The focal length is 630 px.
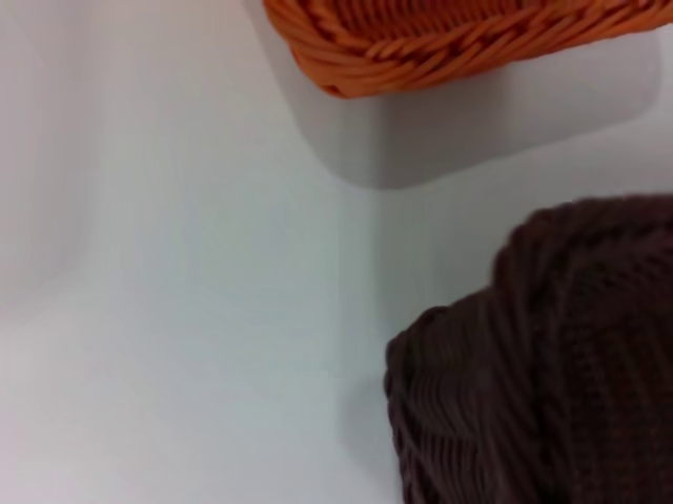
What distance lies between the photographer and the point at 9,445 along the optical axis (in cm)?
23.8

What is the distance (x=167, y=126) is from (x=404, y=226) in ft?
0.36

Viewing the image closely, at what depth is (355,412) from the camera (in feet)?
0.90

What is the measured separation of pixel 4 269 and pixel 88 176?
0.154 feet

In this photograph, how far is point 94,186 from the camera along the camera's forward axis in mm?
255

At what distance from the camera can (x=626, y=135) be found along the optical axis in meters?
0.32

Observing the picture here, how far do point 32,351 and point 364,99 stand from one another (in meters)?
0.17

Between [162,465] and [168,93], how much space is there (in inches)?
5.91

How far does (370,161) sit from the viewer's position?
286 millimetres

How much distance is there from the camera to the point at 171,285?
0.26m

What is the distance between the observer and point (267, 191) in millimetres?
273

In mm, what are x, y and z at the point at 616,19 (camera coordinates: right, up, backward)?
(92, 79, -217)

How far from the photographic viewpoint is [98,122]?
25.7 cm

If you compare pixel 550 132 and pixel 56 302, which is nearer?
pixel 56 302

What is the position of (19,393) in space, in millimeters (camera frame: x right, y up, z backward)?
(-122, -53, -241)

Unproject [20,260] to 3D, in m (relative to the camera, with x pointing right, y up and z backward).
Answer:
(-0.123, -0.003, -0.245)

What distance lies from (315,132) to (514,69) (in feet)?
0.34

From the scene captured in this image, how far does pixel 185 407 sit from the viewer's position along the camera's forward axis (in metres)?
0.26

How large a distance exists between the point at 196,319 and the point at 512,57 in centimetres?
15.6
